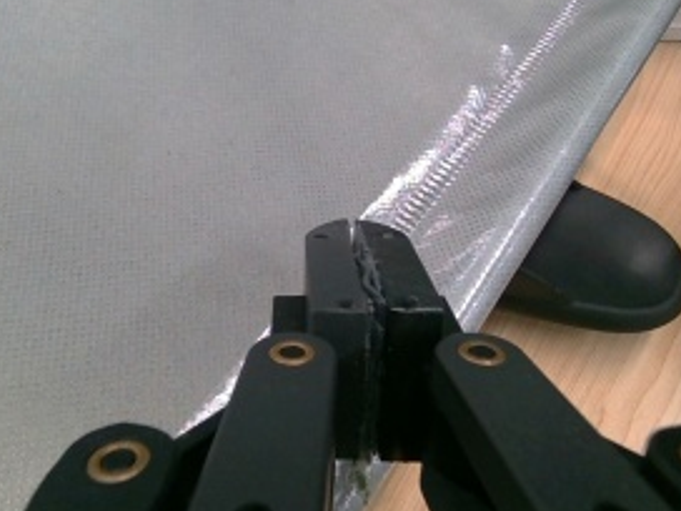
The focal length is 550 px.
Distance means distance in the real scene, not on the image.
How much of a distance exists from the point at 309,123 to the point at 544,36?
82 millimetres

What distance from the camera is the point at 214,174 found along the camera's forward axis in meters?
0.138

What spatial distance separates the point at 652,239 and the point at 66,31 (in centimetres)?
30.8

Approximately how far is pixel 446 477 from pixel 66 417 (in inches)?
2.90

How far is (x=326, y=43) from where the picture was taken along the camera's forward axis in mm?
162

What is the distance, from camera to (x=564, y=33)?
17.1cm

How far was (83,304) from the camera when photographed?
0.115 meters

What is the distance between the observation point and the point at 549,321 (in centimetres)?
33.9

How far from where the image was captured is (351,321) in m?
0.080

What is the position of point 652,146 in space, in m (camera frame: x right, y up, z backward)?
(0.230, 0.081, -0.421)

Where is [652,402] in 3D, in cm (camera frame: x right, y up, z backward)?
(18.0, -8.5, -32.7)

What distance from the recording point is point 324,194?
0.464ft

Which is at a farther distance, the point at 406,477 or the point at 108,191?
the point at 406,477

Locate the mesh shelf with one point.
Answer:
(78, 149)

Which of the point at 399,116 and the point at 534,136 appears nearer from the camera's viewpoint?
the point at 534,136

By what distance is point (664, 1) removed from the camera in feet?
0.554

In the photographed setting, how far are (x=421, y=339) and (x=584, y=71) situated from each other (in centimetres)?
11.1
